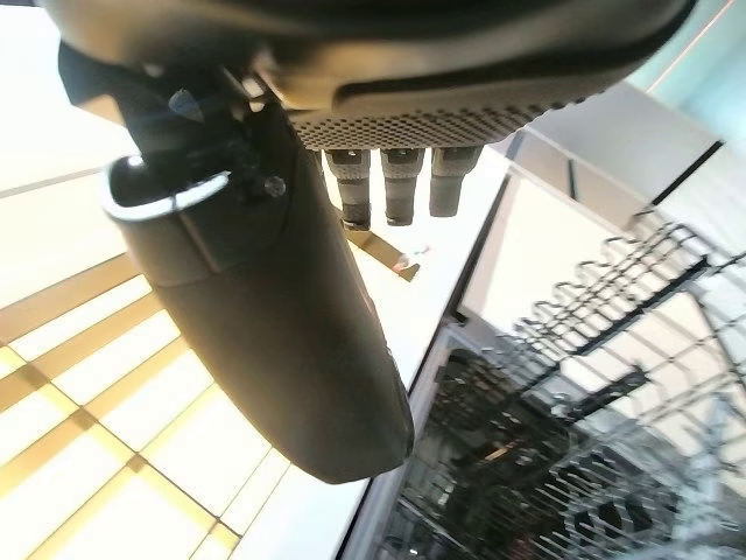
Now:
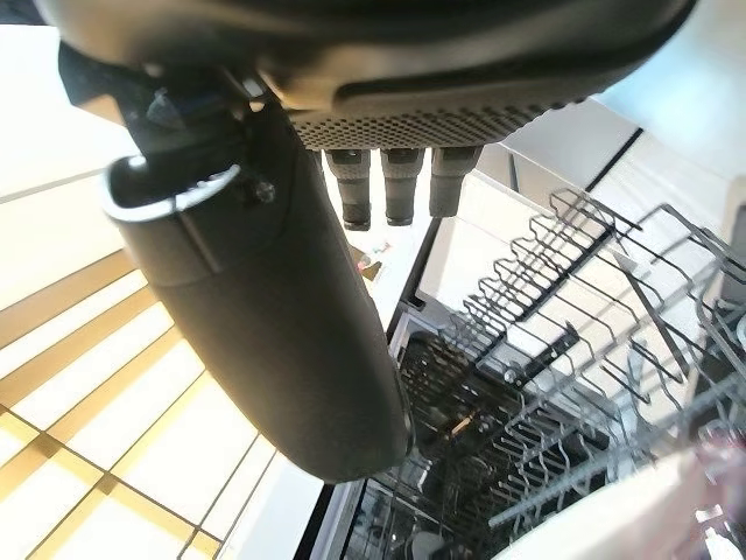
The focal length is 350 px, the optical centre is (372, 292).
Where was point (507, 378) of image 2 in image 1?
[557, 412]
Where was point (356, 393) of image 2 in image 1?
on the gripper
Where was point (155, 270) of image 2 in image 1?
on the gripper
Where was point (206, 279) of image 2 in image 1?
on the gripper
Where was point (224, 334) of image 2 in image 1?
on the gripper
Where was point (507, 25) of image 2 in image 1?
on the gripper
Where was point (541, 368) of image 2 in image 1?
[599, 406]
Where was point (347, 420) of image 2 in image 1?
on the gripper
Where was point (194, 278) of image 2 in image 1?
on the gripper
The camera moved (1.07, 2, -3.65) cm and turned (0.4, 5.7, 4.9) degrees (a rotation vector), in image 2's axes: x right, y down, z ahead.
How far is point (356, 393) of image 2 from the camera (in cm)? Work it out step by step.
Match in image 1: it moves with the camera, so can't triangulate
Depth ≈ 7.3 cm
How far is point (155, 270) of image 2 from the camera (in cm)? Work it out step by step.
Match in image 1: it moves with the camera, so can't triangulate
Depth ≈ 5.6 cm
